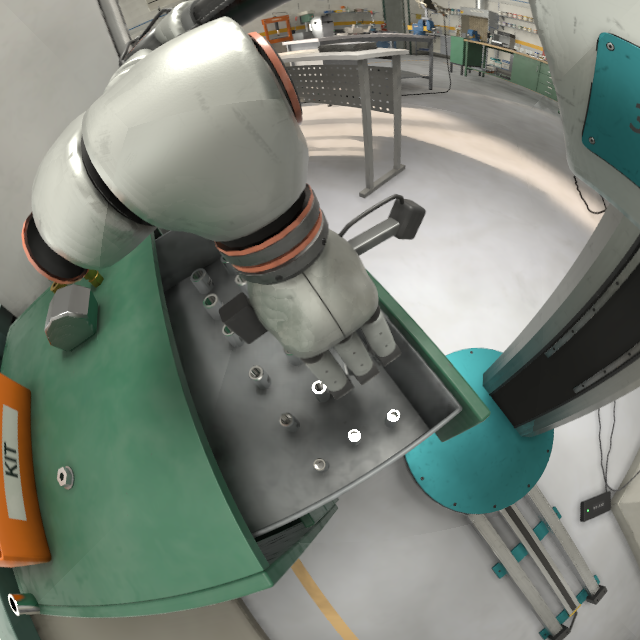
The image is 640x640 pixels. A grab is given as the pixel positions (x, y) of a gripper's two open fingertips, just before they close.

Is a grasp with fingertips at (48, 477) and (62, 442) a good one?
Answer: No

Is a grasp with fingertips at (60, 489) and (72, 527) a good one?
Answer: No

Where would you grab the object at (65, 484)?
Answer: [[57, 492], [77, 461]]

